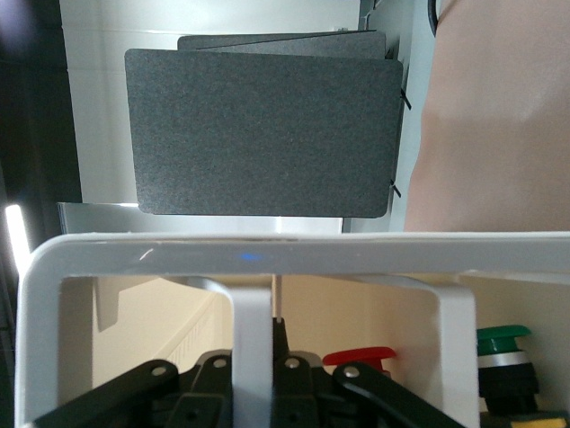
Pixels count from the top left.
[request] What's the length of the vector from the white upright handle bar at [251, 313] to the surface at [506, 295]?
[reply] 5.6 inches.
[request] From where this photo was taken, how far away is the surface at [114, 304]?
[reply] 5.4 inches.
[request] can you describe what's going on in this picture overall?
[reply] a pale frame with rounded corners fills the lower part of the view, with black mechanical parts and a couple of colored caps behind it. beyond it there are dark grey, felt-looking panels with rounded corners against a pale background, and a pinkish-tan surface on the right.
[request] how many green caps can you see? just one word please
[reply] one
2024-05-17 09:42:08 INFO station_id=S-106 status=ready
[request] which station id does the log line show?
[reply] S-106
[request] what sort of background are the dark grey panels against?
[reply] a pale, whitish surface
